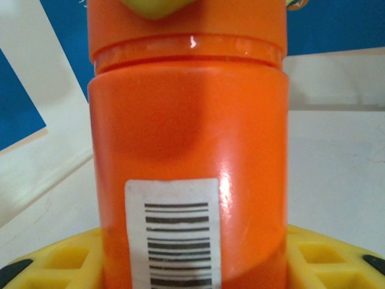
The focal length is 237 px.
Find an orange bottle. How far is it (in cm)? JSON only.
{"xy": [187, 151], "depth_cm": 5.0}
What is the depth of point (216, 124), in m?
0.050
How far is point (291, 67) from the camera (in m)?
0.618
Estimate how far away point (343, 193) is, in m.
0.357
